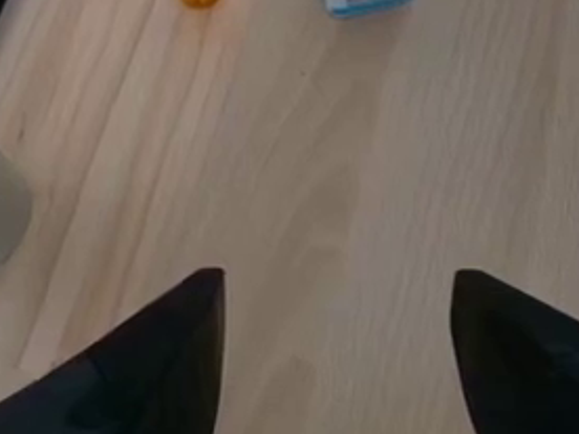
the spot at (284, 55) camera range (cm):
36
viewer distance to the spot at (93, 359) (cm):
7
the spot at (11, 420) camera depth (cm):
6
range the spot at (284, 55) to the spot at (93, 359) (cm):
30
